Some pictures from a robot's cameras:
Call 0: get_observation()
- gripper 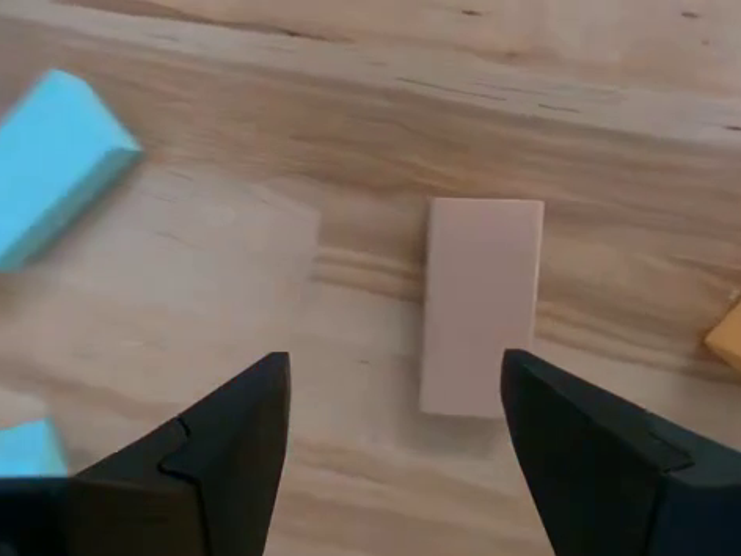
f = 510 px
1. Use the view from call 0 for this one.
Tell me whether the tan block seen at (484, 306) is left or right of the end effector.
right
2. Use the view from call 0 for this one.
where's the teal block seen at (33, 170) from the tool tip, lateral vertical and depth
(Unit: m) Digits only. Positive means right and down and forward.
-0.108, -0.034, 0.060
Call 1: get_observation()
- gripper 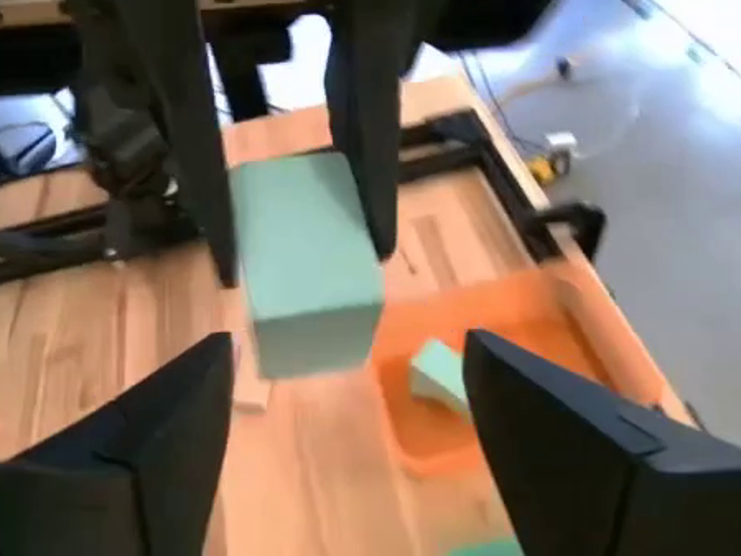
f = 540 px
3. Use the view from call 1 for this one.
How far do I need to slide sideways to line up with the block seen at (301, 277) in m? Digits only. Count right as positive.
-0.011
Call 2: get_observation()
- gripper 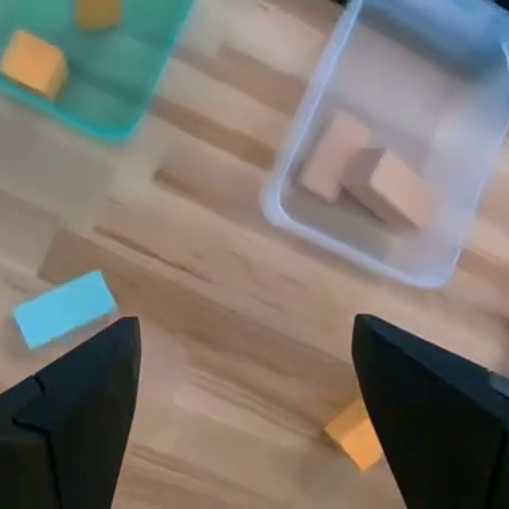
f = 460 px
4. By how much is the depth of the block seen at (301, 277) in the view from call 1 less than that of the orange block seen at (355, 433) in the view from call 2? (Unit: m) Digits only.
0.197
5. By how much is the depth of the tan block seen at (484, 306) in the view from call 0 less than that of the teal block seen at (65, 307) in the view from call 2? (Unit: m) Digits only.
0.147
